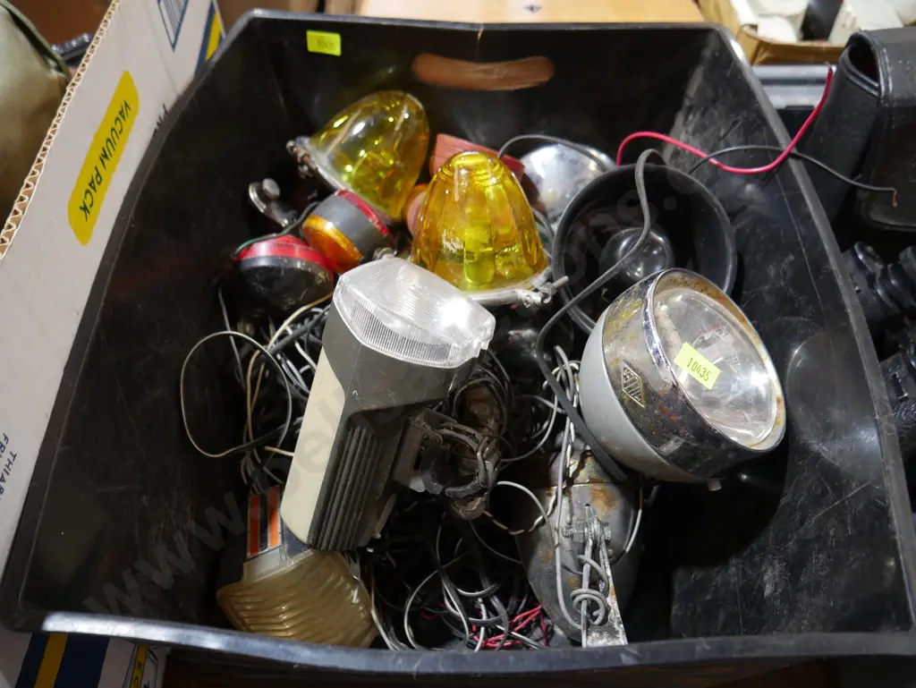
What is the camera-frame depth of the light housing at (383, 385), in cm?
38.3
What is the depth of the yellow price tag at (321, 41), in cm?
56.7
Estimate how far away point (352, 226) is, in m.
0.491
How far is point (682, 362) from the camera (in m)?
0.429
